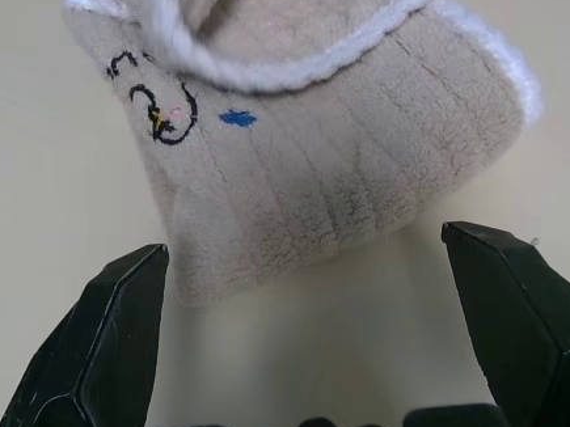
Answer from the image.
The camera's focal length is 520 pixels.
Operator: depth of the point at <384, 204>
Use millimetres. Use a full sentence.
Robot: The point at <384, 204> has a depth from the camera of 166 millimetres.
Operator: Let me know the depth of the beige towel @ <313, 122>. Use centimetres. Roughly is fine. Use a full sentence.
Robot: In camera coordinates, the beige towel @ <313, 122> has a depth of 17 centimetres.
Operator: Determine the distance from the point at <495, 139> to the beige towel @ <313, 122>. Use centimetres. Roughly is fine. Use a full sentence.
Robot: The actual distance between the point at <495, 139> and the beige towel @ <313, 122> is close to 6 centimetres.
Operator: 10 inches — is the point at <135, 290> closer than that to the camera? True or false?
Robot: true
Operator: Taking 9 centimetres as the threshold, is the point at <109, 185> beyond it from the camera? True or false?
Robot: true
